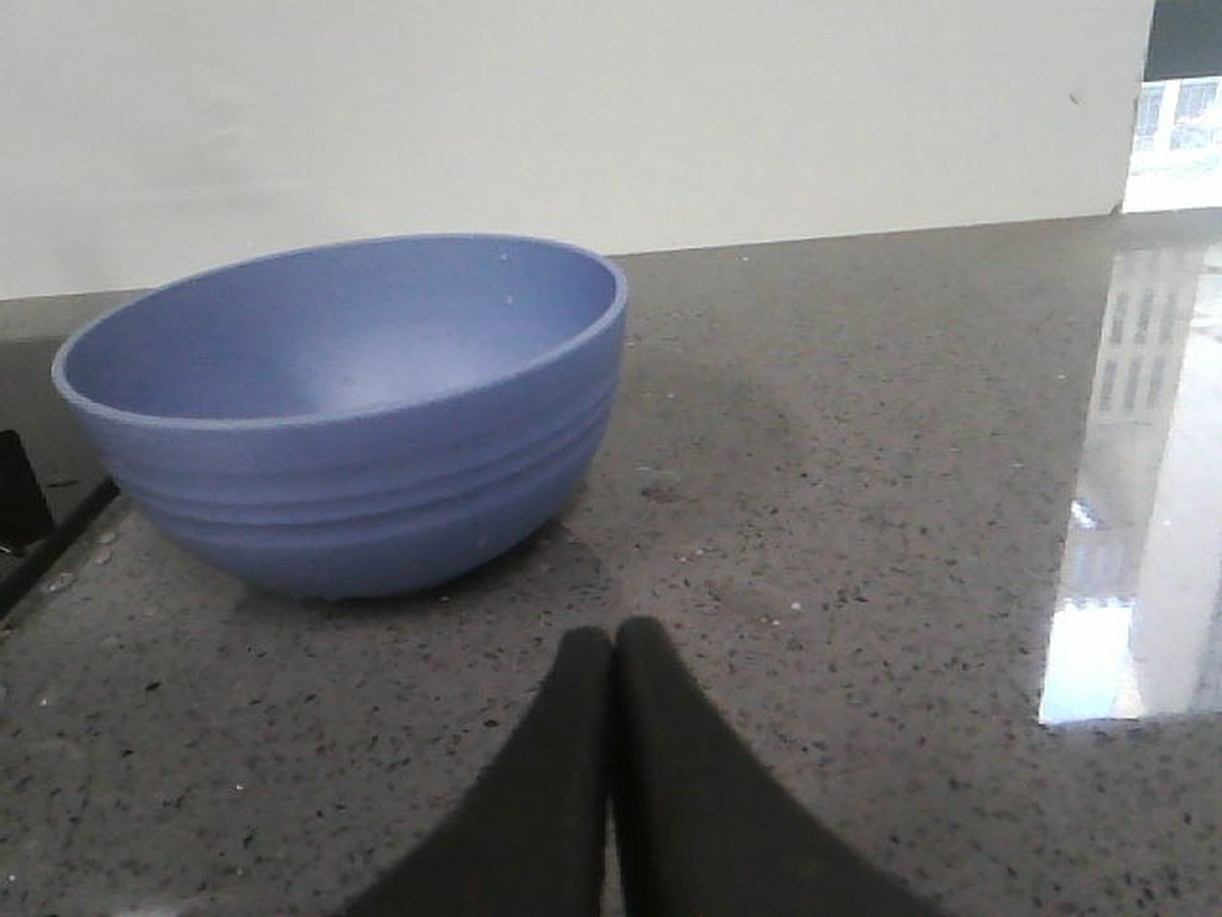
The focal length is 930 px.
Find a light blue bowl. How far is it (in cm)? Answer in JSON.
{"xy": [354, 419], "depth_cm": 18.9}
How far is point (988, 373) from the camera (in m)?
0.368
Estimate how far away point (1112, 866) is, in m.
0.171
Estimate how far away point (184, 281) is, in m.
0.290
